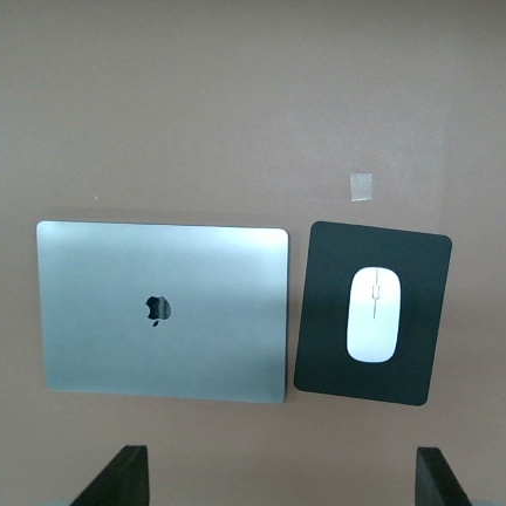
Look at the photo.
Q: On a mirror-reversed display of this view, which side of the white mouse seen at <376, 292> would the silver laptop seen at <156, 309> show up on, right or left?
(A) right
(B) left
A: A
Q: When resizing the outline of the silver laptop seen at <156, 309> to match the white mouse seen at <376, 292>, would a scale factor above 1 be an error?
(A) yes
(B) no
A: A
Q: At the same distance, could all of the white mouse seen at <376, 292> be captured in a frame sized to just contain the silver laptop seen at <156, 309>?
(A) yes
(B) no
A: A
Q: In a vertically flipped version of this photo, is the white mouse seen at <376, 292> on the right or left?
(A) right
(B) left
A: A
